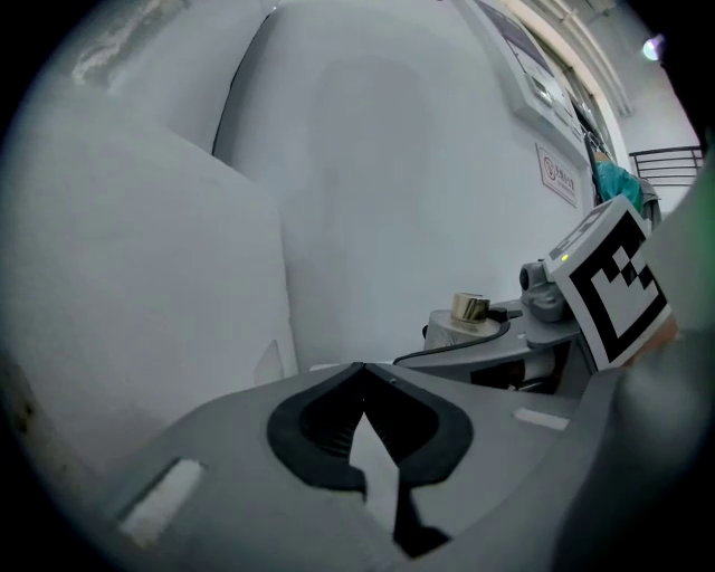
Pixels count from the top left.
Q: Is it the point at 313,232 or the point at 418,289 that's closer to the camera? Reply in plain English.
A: Of the point at 313,232 and the point at 418,289, the one in front from the camera's view is the point at 313,232.
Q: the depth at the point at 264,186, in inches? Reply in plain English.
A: Relative to the camera, the point at 264,186 sits at a depth of 7.3 inches.
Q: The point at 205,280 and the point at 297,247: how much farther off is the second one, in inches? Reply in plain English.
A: The difference in camera distance, the point at 297,247 minus the point at 205,280, is 5.3 inches.
